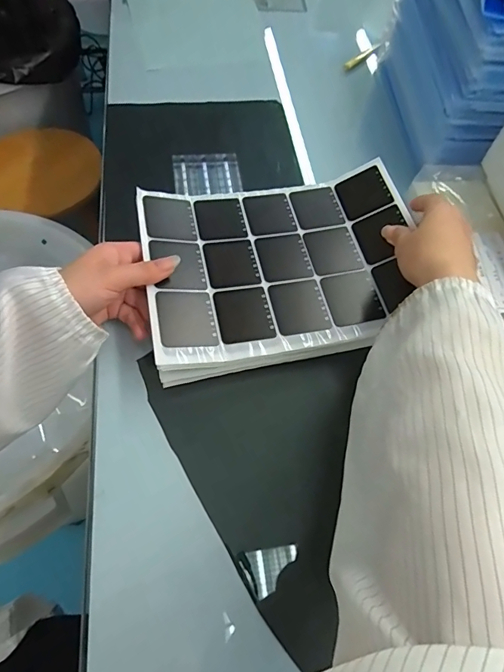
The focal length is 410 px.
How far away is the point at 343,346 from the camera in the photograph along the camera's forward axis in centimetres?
38.3

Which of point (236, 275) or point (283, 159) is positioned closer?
point (236, 275)

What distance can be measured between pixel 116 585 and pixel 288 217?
37.4cm

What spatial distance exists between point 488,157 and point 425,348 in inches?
11.79

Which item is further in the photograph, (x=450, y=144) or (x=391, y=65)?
(x=391, y=65)

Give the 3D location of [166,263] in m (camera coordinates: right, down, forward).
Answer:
(-0.075, -0.064, 0.364)

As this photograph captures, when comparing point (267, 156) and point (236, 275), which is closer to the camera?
point (236, 275)

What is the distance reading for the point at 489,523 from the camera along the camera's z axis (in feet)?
0.543

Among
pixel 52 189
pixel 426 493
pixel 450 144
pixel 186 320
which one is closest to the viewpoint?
pixel 426 493

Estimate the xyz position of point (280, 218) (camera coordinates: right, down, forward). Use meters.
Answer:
(0.030, -0.123, 0.433)

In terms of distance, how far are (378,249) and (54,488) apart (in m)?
0.484

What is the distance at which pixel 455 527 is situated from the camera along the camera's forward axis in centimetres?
16.9

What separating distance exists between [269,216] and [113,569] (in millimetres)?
357

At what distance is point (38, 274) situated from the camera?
0.323 m

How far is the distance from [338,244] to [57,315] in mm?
270

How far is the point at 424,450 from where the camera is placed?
20.5cm

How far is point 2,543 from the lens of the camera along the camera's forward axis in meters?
0.498

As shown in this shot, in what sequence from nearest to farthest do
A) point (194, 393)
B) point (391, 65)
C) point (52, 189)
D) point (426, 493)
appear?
1. point (426, 493)
2. point (194, 393)
3. point (391, 65)
4. point (52, 189)

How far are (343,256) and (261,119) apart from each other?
0.316 m

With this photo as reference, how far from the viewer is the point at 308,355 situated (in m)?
0.385

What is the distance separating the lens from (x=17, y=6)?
1077 mm

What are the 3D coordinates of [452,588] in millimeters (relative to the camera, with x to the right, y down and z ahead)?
(75, 95, 154)

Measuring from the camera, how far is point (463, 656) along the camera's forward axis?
136mm
